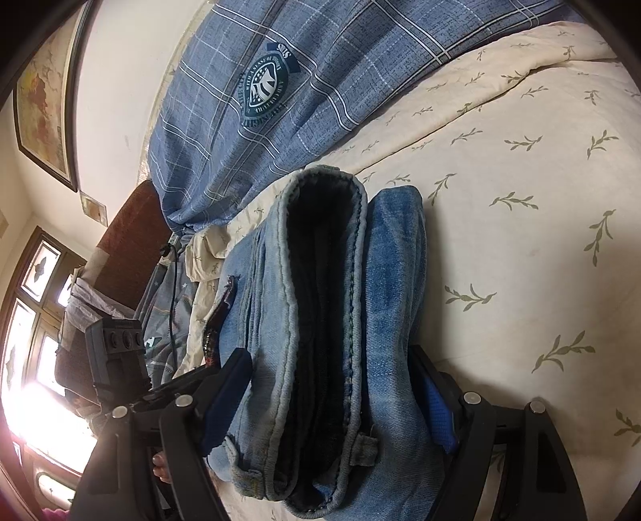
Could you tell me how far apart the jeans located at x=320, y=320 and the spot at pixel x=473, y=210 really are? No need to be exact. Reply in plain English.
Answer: It's about 0.10 m.
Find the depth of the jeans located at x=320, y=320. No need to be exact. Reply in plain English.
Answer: 0.11 m.
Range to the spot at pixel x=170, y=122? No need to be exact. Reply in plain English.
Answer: It's about 0.42 m away.
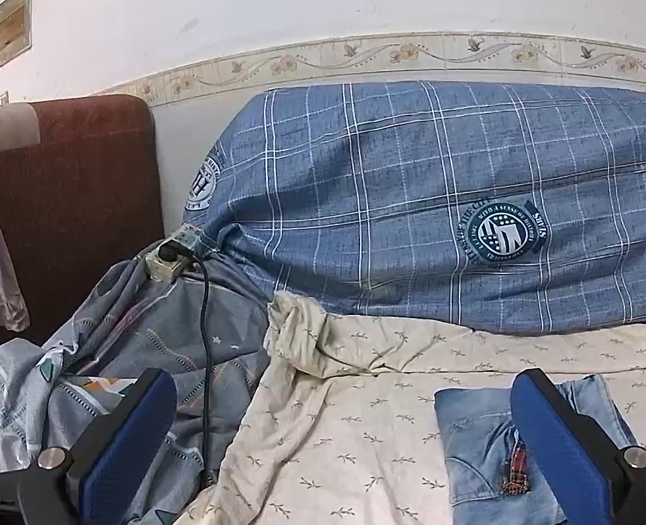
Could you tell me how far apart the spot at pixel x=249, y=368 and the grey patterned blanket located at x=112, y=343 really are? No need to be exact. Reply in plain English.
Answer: It's about 0.19 m.
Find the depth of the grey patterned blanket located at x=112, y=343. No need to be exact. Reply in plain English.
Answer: 0.47 m.
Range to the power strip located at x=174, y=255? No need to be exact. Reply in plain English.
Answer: It's about 0.70 m away.
